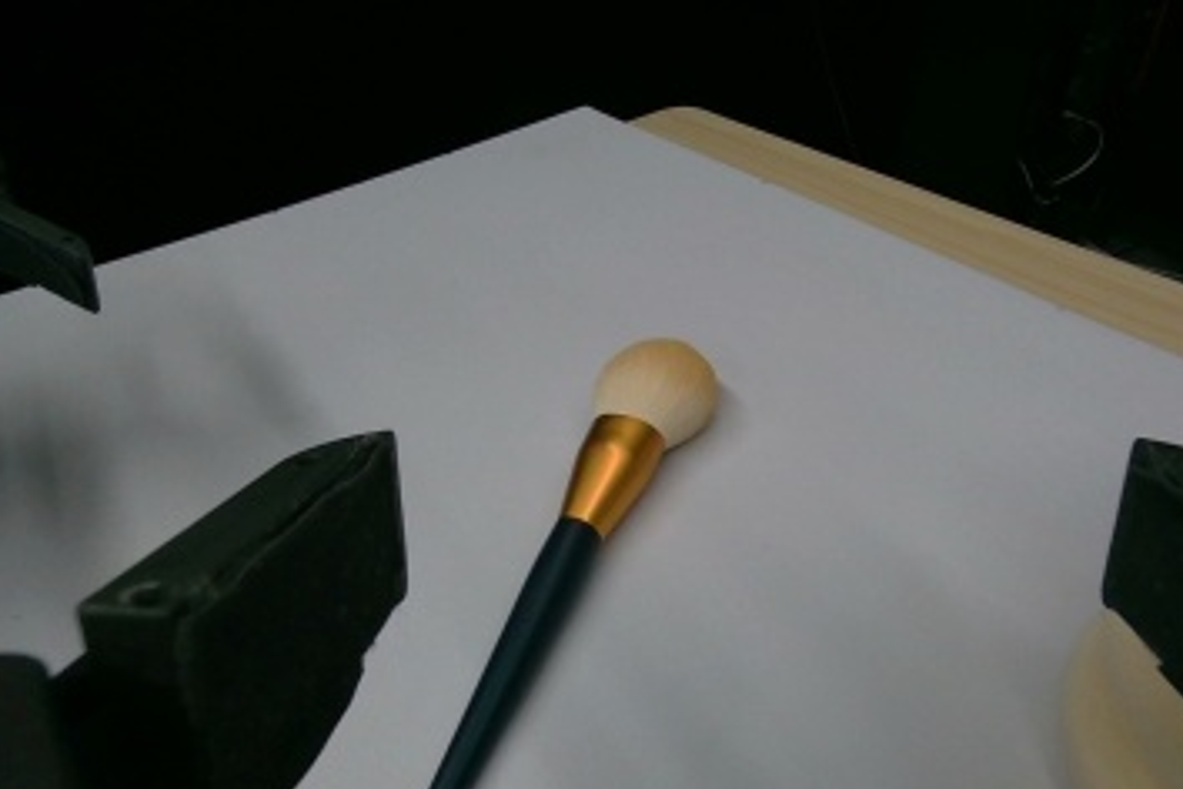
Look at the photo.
The gold ferrule at pixel (x=619, y=453) is at a depth of 26 cm.
Measured across, the gold ferrule at pixel (x=619, y=453) comes to 3 cm.
When the dark handle at pixel (x=549, y=590) and the brush at pixel (x=653, y=392) are compared by camera distance, the farther is the brush.
